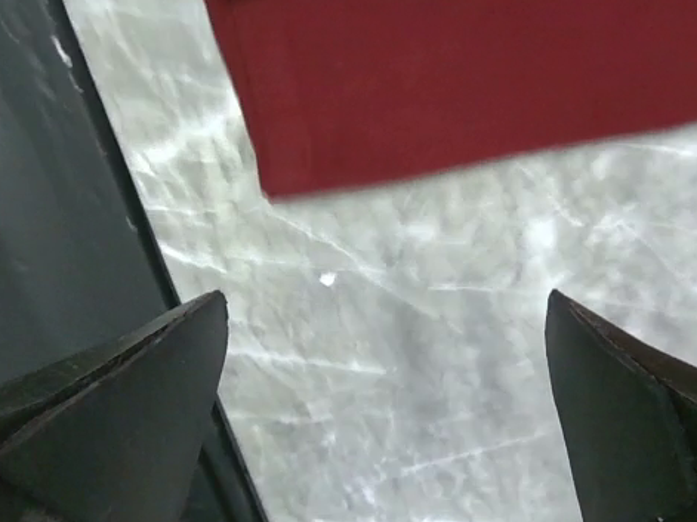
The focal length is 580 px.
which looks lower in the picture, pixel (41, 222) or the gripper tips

the gripper tips

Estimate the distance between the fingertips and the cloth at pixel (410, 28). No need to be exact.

about 5 in

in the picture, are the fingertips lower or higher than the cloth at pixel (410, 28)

lower

